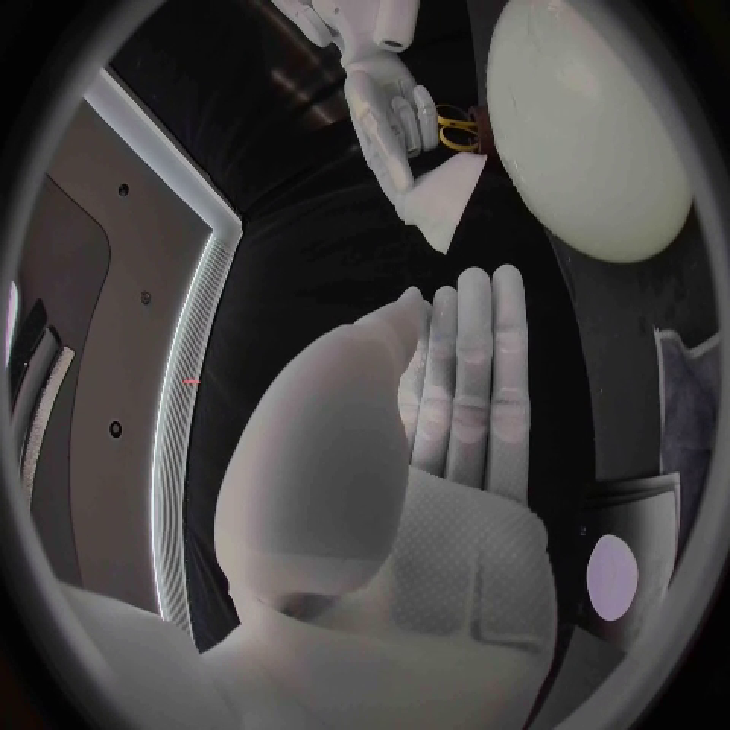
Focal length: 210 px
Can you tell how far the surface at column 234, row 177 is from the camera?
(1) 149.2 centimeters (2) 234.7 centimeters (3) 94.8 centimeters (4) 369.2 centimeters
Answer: (3)
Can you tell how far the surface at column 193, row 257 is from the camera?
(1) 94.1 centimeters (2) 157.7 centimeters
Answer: (1)
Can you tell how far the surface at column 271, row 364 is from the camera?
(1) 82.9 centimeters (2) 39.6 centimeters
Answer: (1)
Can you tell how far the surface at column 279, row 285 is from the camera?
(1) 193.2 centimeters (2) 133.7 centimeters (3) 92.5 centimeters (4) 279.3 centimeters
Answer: (3)
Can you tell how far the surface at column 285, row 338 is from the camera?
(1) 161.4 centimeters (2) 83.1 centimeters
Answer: (2)
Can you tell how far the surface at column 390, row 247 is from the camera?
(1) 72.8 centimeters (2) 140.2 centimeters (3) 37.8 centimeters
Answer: (1)
